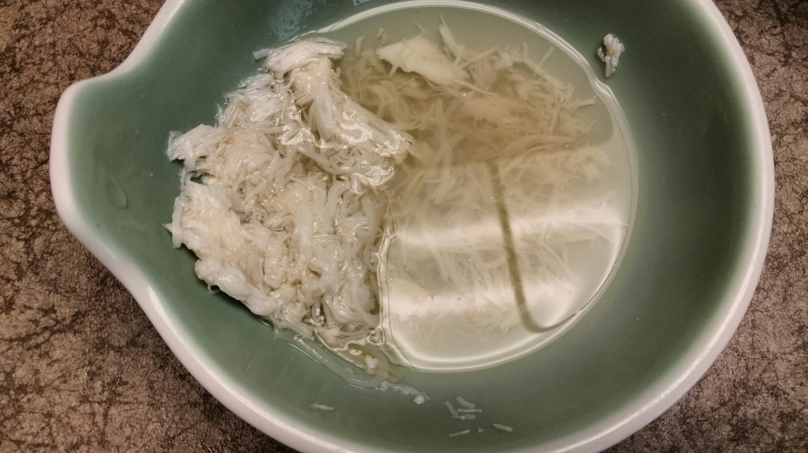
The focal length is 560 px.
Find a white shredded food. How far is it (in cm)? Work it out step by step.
Pixel: (293, 201)
Edge pixels: (268, 51), (312, 337)
Apparent size = √((312 − 268)² + (337 − 51)²) = 289 px
True size ≈ 5.0 cm
Distance = focal length × true size ÷ apparent size = 560 × 5.0 ÷ 289 = 9.7 cm
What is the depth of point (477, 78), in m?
0.113
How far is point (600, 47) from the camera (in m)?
0.111
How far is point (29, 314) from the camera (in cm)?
9.9
